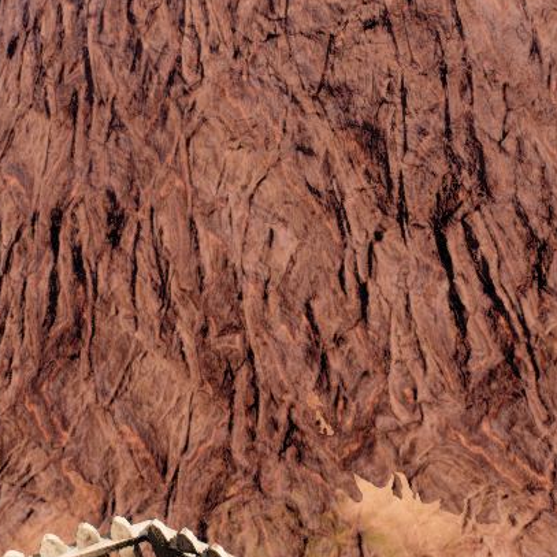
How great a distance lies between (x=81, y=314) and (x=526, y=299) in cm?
446

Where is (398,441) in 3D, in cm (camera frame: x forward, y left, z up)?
(386, -103, -142)

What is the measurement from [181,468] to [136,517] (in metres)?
0.55

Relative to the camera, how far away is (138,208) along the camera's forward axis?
4.82 m

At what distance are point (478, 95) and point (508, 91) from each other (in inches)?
11.3

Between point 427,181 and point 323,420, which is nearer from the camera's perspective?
point 323,420

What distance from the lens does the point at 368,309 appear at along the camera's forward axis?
4.36 meters

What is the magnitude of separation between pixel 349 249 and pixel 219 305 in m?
1.44

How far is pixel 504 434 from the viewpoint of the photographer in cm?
377

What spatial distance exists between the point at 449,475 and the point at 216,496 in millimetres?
1952

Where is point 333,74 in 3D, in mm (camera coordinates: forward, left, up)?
(4791, -558, 2149)

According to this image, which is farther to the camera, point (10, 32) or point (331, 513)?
point (10, 32)

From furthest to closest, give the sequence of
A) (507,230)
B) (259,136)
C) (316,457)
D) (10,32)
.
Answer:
1. (10,32)
2. (259,136)
3. (507,230)
4. (316,457)

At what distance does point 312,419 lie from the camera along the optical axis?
13.2ft

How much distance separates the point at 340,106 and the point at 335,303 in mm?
2091

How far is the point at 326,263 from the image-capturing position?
452 cm

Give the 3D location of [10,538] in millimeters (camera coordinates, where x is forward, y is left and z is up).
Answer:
(3583, 2364, -2293)

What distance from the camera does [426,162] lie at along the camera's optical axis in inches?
181

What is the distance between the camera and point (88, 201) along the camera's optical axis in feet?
16.4

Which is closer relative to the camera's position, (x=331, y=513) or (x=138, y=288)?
(x=331, y=513)

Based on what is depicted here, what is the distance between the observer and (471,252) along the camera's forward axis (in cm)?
439

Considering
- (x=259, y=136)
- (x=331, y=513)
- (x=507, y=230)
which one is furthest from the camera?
(x=259, y=136)

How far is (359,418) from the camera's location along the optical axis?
13.1ft
